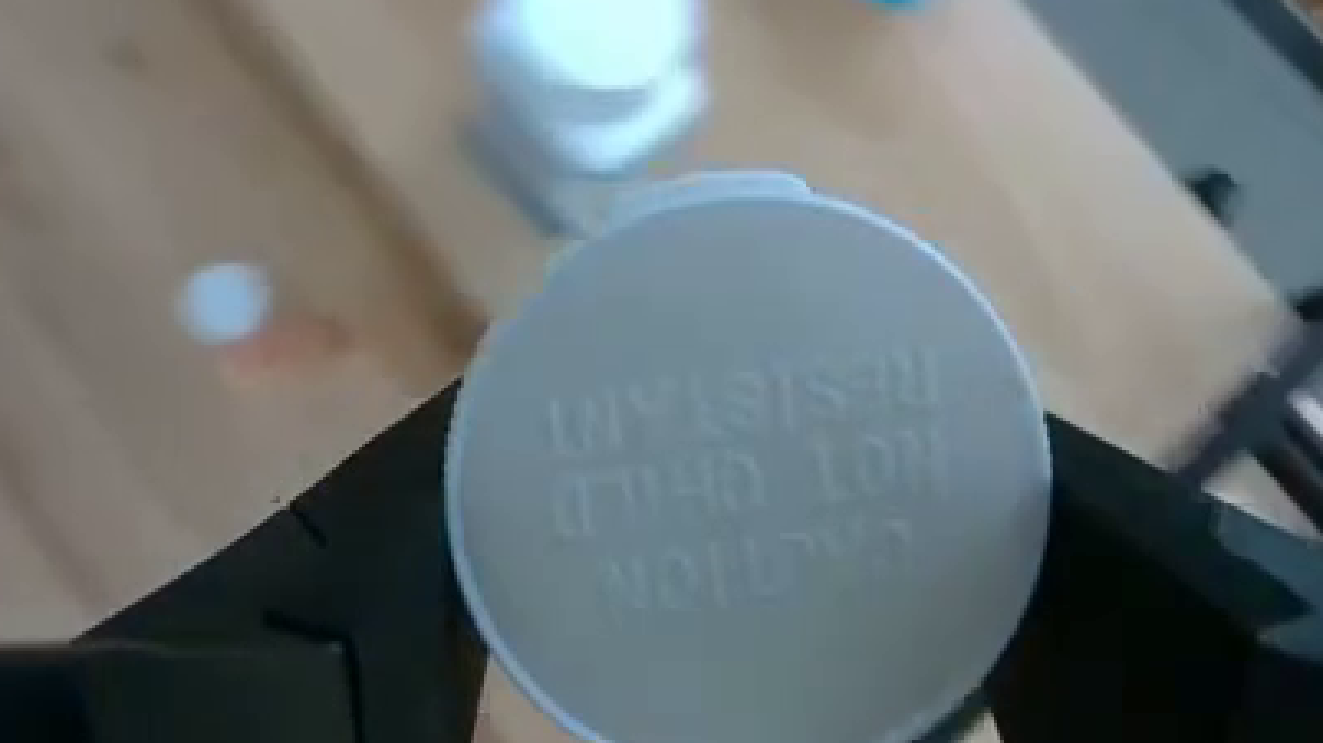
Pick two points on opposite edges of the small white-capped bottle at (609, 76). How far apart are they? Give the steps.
Actual size ≈ 5.1 cm
Opposite edges: (480, 81), (703, 74)
Size in the image = √((703 - 480)² + (81 - 74)²) = 223 px
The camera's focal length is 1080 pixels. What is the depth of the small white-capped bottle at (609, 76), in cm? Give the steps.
Distance from the camera = focal length × actual size / size in the image = 1080 × 5.1 / 223 = 24.7 cm
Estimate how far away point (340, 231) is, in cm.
43.9
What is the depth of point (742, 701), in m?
0.081
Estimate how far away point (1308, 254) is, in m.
1.580
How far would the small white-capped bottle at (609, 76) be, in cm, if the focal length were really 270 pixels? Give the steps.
Distance from the camera = focal length × actual size / size in the image = 270 × 5.1 / 223 = 6.2 cm
